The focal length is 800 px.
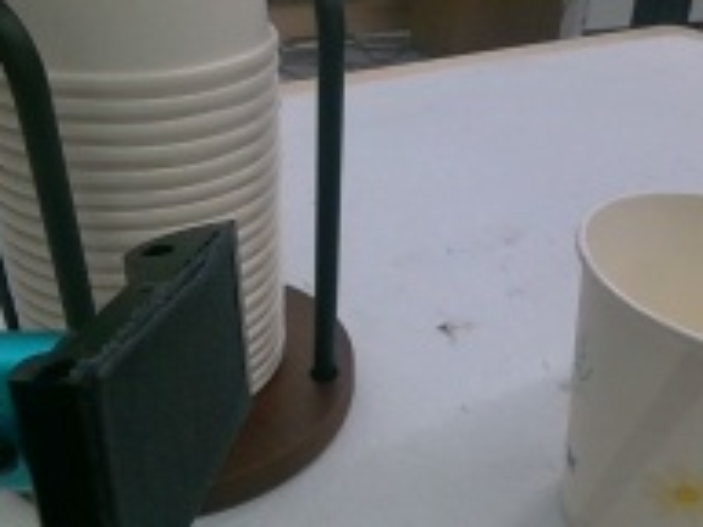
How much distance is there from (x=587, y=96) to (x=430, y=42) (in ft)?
7.93

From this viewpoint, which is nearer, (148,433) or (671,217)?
(148,433)

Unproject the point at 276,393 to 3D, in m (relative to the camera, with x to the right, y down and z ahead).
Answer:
(-0.021, 0.038, 0.238)

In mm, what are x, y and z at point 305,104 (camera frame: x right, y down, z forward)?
(-26, -96, 488)

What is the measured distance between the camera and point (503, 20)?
108.33 inches

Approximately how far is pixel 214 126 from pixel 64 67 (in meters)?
0.03

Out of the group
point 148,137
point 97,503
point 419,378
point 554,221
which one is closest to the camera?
point 97,503

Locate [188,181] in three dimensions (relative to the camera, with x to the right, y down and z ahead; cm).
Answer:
(-3.7, -1.9, 19.2)

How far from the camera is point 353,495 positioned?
0.722ft

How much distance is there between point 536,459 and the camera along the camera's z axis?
0.23 meters

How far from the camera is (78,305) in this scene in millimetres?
179

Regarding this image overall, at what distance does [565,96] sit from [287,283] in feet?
0.96

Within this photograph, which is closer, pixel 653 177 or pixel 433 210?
pixel 433 210

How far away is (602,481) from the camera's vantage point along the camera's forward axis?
0.612 ft

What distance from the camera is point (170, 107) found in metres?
0.18

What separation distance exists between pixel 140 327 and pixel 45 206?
0.322 ft

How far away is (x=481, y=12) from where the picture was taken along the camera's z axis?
2697mm

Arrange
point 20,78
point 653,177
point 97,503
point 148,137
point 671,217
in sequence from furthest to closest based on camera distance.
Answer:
point 653,177 → point 671,217 → point 148,137 → point 20,78 → point 97,503

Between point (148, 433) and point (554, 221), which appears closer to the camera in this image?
point (148, 433)

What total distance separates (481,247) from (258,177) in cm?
15.5

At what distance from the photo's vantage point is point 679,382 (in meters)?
0.15

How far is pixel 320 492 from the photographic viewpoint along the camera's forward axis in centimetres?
22.1

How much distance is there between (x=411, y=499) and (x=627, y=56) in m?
0.51
